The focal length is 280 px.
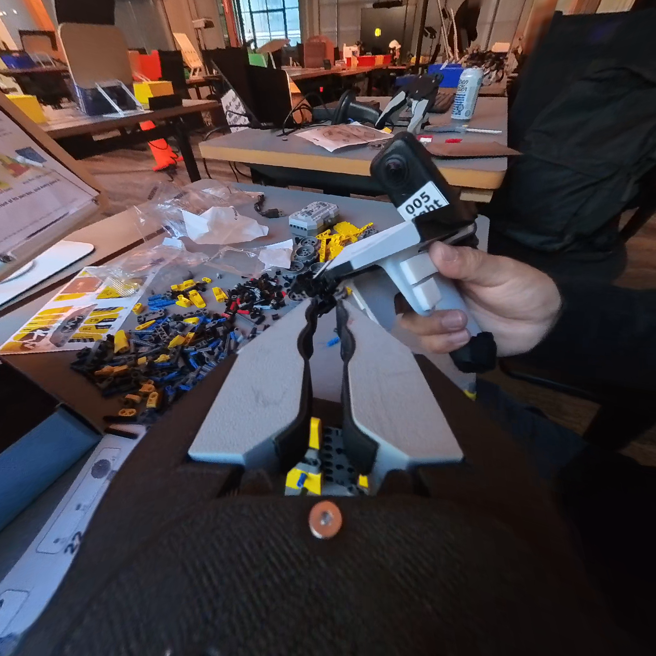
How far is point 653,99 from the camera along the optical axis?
679 millimetres

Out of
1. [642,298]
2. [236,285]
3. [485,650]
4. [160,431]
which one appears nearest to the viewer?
[485,650]

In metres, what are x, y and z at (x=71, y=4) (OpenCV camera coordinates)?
(-1.117, -1.409, 1.201)

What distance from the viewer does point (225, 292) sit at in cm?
39.8

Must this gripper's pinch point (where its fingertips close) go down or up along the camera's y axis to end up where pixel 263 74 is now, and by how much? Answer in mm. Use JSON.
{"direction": "up", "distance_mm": 819}

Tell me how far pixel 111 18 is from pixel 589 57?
6.769ft

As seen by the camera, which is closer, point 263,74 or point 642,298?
point 642,298

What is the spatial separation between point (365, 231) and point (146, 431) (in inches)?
17.48

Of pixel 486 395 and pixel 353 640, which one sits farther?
pixel 486 395

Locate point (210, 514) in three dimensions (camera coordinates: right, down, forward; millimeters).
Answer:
(-22, 34, 51)

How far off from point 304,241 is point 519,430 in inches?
15.82

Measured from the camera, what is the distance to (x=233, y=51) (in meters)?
0.89

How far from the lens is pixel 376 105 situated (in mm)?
832

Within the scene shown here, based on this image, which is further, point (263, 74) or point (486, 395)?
point (263, 74)

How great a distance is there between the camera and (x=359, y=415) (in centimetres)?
7.4

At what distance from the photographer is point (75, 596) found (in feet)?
0.14

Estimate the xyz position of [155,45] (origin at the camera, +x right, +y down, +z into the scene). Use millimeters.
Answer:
(-2978, -4894, 4764)

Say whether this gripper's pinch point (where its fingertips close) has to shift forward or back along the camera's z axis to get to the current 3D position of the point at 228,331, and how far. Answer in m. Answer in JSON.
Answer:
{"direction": "forward", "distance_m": 0.180}

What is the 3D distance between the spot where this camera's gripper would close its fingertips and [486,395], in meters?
0.30

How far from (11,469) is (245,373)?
0.23 m

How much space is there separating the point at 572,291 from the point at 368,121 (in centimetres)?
79.6

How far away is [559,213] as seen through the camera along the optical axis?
2.589 ft

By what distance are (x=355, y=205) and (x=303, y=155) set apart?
17.2 cm

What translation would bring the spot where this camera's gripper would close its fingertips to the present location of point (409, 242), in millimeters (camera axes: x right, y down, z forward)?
(48, -35, 9)

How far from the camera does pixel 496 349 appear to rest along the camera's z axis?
21.7 centimetres

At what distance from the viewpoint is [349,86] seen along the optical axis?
3.78 metres

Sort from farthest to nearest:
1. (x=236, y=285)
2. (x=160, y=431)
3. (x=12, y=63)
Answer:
1. (x=12, y=63)
2. (x=236, y=285)
3. (x=160, y=431)
